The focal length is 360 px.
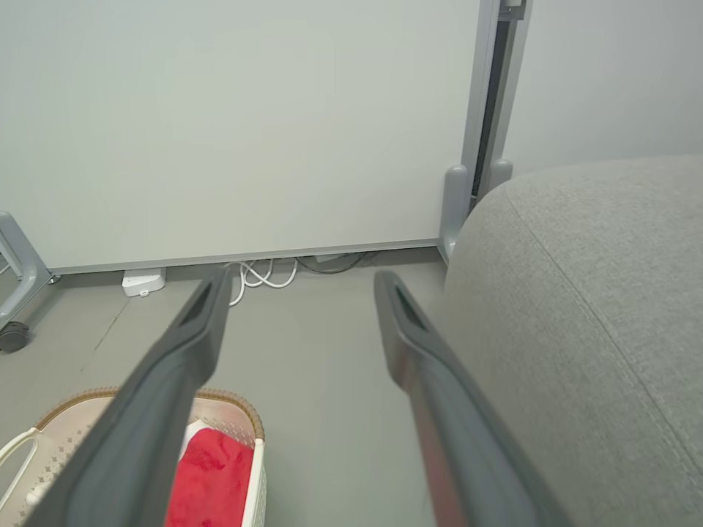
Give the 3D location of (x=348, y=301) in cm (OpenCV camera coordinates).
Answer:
(-0.9, 8.0, 76.2)

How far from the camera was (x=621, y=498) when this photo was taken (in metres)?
0.200

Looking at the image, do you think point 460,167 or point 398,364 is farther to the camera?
point 460,167

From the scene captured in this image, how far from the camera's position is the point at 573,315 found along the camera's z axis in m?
0.271

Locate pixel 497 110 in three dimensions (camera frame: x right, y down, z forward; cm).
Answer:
(24.7, -26.1, 63.7)

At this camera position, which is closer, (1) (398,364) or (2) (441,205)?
(1) (398,364)

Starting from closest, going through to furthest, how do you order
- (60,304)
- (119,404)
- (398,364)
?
(119,404) → (398,364) → (60,304)

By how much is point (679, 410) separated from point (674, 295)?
0.081 metres

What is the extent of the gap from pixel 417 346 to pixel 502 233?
33.0 centimetres

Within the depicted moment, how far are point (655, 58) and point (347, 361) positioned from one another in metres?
0.704

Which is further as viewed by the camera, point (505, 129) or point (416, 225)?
point (416, 225)

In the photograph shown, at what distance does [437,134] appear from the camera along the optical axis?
0.650 meters

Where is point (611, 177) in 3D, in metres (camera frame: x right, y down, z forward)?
(0.253, -0.085, 0.376)

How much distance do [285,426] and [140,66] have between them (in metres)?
0.625

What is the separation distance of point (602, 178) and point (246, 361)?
1.900 feet

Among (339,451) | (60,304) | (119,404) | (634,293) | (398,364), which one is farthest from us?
(60,304)

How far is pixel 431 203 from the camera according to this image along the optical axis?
0.735m

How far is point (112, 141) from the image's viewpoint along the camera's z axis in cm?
60.4

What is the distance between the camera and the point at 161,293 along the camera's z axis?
2.628ft

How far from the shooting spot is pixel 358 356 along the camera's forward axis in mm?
648

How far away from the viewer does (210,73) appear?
0.555 m

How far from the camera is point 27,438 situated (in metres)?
0.364

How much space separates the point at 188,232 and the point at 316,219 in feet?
0.913
